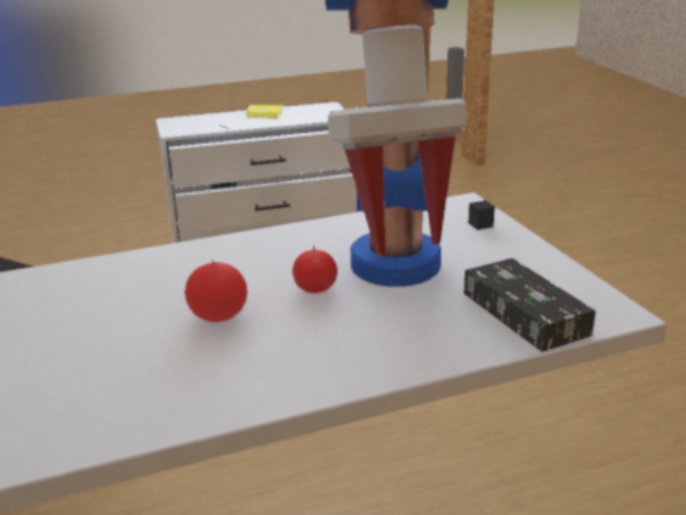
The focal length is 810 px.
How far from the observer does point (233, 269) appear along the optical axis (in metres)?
1.066

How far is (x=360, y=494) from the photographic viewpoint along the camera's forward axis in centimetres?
188.5

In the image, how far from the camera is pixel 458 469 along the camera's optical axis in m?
1.952

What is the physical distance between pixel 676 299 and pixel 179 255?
6.477 ft

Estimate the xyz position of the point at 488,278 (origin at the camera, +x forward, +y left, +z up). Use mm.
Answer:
(1093, -198, -28)

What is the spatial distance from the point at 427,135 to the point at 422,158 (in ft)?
0.103

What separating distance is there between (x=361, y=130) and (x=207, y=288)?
0.388 meters

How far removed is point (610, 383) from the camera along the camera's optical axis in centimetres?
226.0

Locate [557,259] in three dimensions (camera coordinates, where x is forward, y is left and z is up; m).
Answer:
(1.228, -0.328, -0.003)

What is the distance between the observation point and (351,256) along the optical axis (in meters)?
1.191

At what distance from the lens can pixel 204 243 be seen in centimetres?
131.1

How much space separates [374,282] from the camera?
1.162 metres

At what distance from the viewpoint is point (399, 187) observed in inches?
43.55

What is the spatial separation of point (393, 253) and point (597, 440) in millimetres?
1146

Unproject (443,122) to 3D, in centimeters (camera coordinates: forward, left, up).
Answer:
(78.6, -9.8, 13.1)

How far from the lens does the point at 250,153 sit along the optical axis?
2270mm

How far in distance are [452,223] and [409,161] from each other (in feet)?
0.952

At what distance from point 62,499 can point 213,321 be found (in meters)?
1.080
